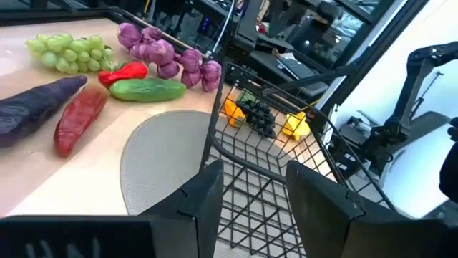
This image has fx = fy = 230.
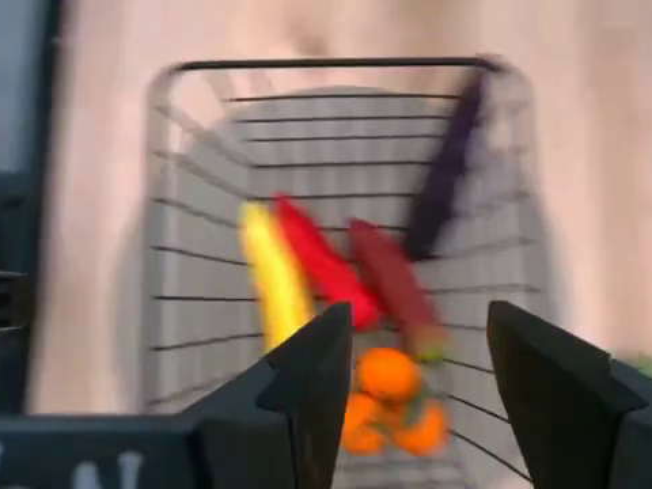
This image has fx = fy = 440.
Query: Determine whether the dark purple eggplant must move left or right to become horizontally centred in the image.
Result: left
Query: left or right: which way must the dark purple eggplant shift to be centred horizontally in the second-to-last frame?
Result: right
